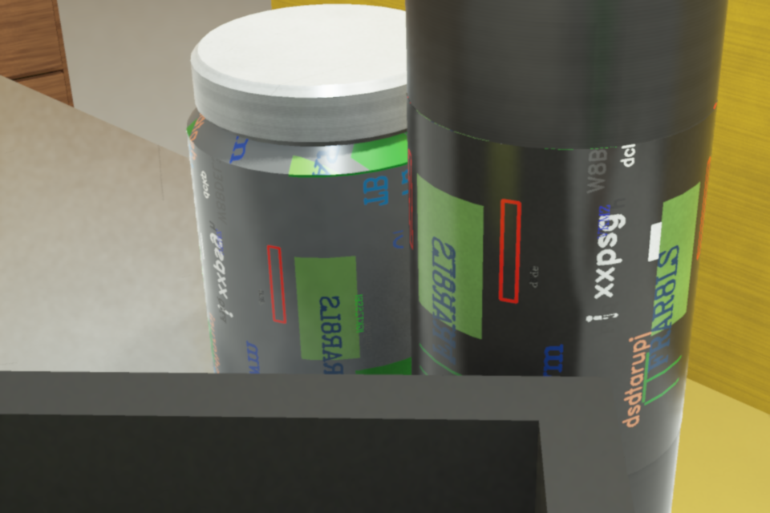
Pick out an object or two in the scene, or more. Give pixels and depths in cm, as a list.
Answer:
- jar [304, 191]: 28.2 cm

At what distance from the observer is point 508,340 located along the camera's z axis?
0.23 meters

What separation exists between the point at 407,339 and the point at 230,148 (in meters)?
0.07

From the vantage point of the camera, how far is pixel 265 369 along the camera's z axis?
0.31 metres

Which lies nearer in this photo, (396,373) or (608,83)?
(608,83)

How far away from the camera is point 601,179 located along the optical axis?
21.4 centimetres

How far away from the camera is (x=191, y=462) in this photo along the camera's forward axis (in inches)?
8.57

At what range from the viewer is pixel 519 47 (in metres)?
0.20

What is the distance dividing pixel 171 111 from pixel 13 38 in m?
1.22

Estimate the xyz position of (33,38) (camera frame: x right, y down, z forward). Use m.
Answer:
(-0.483, -0.299, 1.663)

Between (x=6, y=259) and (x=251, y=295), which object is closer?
(x=251, y=295)

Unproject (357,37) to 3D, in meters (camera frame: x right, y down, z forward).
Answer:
(-0.007, -0.055, 0.304)

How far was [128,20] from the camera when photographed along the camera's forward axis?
350.7cm

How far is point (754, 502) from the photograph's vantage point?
302 millimetres

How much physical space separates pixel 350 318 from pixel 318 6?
8.9cm

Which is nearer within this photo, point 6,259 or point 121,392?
point 121,392

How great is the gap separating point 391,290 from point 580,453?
10.6 centimetres

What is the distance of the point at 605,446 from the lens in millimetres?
202
